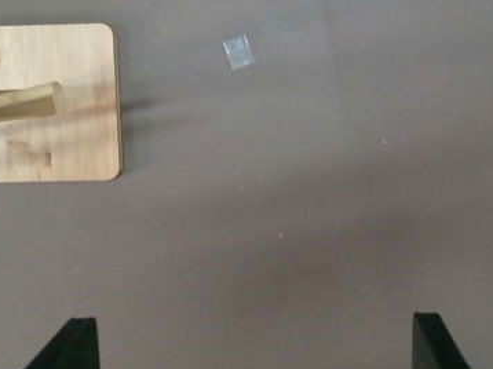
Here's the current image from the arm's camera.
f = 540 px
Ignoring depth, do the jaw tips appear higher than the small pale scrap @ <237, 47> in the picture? No.
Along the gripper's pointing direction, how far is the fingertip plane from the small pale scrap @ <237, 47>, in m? Approximately 0.386 m.
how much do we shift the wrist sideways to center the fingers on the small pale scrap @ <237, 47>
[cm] Left: 4.5 cm.
